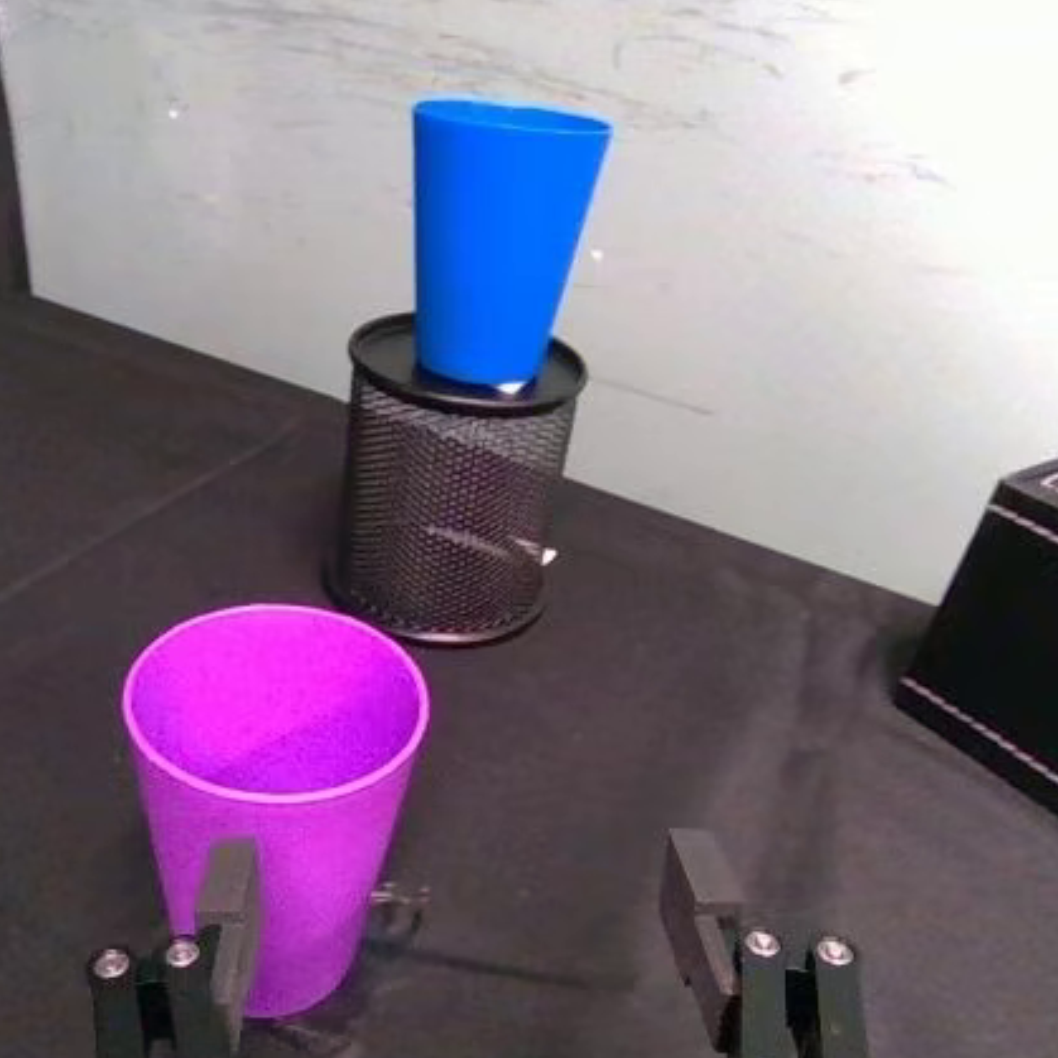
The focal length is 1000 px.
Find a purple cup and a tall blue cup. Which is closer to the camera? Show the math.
Purple cup: pixel (271, 715), depth ≈ 24.5 cm
Tall blue cup: pixel (506, 178), depth ≈ 29.3 cm
Comparison: 24.5 < 29.3
Closer to the camera: purple cup
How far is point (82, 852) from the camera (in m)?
0.268
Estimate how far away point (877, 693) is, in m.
0.370
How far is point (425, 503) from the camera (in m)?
0.340
